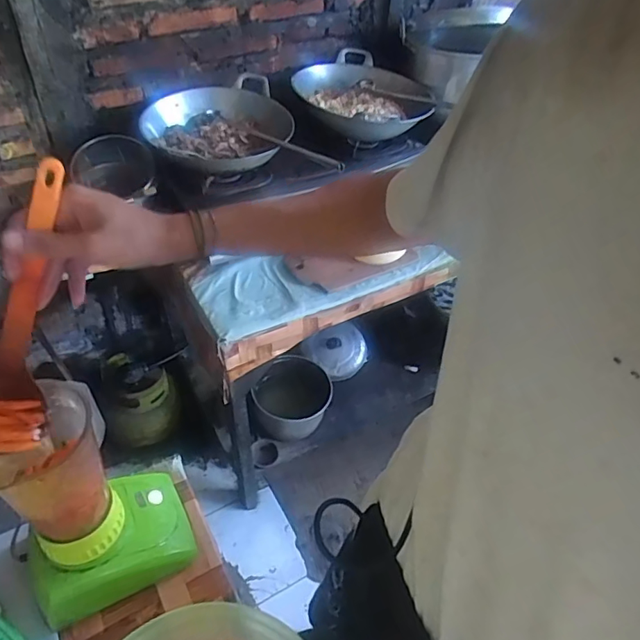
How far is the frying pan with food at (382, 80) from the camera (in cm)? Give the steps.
Edges: (290, 78), (435, 111)
Physical span ~ 40.0 cm
Apparent span = sqrt((435 - 290)**2 + (111 - 78)**2) = 149 px
Focal length ~ 520 px
Depth = focal length * physical span / apparent span = 520 * 40.0 / 149 = 139.6 cm
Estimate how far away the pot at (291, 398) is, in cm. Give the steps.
Edges: (291, 354), (291, 441)
Physical span ~ 27.2 cm
Apparent span = 441 - 354 = 87 px
Depth = focal length * physical span / apparent span = 520 * 27.2 / 87 = 162.6 cm
